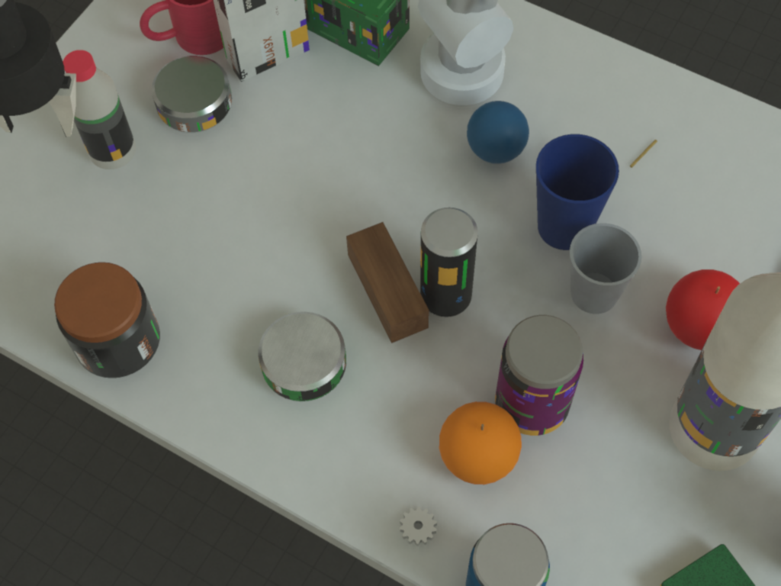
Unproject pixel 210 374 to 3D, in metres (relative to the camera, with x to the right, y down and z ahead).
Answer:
(-0.179, 0.081, 1.191)

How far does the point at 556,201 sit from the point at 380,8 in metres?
0.317

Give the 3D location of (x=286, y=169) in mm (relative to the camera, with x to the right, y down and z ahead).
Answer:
(-113, -134, 1301)

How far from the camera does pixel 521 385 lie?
41.79 inches

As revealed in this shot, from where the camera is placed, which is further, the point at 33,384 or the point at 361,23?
the point at 33,384

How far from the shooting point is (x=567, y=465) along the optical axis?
44.91 inches

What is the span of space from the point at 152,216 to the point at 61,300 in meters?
0.184

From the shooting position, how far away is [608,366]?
1.187 metres

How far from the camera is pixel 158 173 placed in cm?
130.1

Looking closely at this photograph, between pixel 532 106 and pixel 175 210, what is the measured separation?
0.411 metres

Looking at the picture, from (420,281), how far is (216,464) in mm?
268

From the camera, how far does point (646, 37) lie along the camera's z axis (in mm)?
2255

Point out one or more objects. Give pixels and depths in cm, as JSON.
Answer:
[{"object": "bottle", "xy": [99, 114], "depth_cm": 121.9}, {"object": "ball", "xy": [497, 132], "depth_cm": 124.6}]

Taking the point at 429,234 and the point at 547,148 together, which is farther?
the point at 547,148

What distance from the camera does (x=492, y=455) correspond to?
1.079 metres

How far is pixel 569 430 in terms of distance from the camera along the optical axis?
45.54 inches

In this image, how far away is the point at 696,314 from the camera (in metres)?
1.139

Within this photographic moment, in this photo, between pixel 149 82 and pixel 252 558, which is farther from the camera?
pixel 252 558
